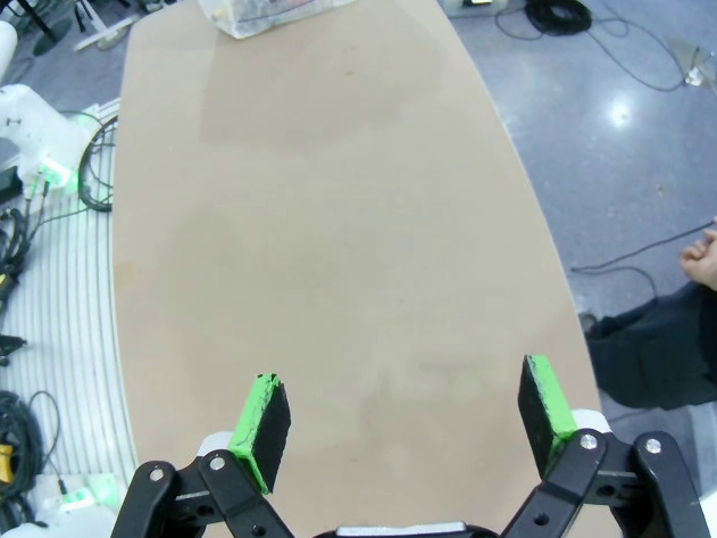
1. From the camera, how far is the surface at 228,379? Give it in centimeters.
46.9 centimeters
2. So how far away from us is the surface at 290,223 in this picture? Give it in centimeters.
53.2 centimeters
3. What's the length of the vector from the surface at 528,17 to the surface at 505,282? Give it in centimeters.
177.3 centimeters
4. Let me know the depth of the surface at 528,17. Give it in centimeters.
161.1 centimeters
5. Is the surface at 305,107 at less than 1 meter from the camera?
yes
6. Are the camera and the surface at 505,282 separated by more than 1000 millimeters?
no
